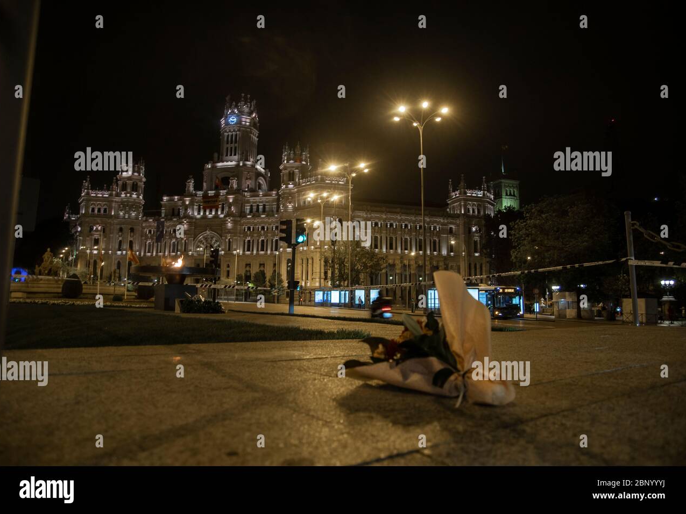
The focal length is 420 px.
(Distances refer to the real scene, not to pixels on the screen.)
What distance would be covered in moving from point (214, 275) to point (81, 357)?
16.4m

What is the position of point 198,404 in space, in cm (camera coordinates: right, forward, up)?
(-86, 250, -88)

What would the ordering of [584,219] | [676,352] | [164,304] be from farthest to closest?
[584,219] > [164,304] > [676,352]

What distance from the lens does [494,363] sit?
314cm

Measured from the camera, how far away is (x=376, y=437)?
1.99 meters

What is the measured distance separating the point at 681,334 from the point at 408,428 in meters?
10.8

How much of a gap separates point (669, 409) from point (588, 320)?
26465mm

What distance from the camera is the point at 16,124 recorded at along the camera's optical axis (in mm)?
1802

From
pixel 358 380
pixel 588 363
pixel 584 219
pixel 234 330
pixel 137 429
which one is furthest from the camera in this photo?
pixel 584 219

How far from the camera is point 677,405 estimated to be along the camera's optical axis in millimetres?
2692

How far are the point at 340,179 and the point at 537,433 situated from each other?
77290 mm

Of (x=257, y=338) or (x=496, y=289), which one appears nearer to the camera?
(x=257, y=338)

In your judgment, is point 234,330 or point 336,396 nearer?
point 336,396

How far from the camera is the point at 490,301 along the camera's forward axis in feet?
91.3

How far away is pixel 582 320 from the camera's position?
84.3 ft

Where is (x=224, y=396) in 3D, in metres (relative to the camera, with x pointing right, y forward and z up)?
(-0.77, 2.73, -0.91)

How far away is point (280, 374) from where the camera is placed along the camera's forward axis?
11.8 ft

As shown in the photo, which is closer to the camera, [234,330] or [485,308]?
[485,308]

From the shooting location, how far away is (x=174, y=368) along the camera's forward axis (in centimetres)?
380

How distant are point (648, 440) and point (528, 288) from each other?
59.0m

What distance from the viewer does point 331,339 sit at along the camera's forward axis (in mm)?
7273

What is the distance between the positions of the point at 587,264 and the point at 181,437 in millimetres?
16745

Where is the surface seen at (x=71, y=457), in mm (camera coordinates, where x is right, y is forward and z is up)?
(-1091, 1687, -806)
